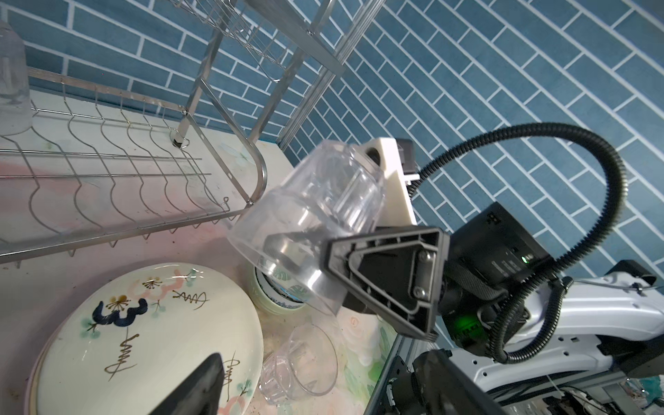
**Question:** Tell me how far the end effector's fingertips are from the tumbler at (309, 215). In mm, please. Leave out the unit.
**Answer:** 70

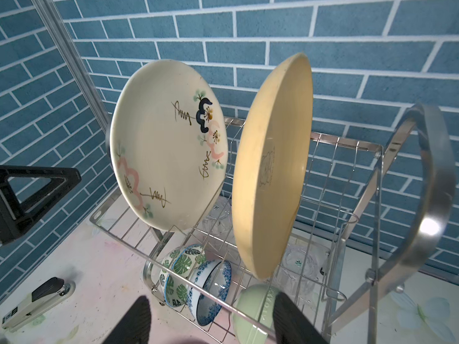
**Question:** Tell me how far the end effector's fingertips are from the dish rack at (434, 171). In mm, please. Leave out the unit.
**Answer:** 171

